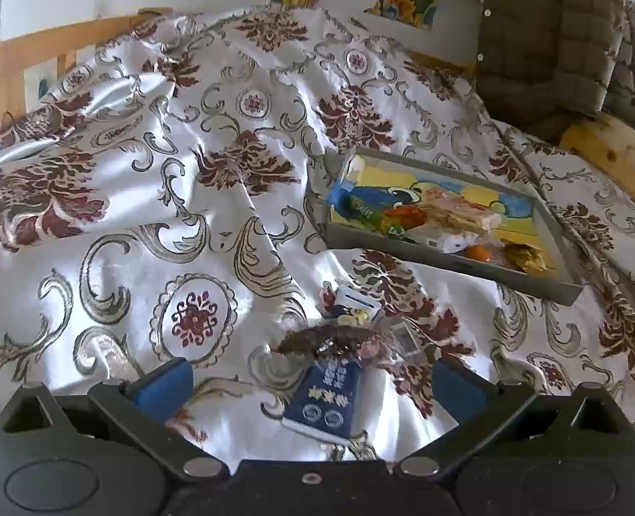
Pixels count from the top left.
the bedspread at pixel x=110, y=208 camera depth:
288 millimeters
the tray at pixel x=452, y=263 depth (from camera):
411 millimeters
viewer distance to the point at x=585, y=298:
436 millimeters
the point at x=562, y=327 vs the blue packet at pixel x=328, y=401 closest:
The blue packet at pixel x=328, y=401
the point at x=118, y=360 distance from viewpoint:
228 millimeters
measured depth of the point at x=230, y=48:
642 millimeters
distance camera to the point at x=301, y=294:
312 millimeters
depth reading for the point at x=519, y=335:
367 millimeters
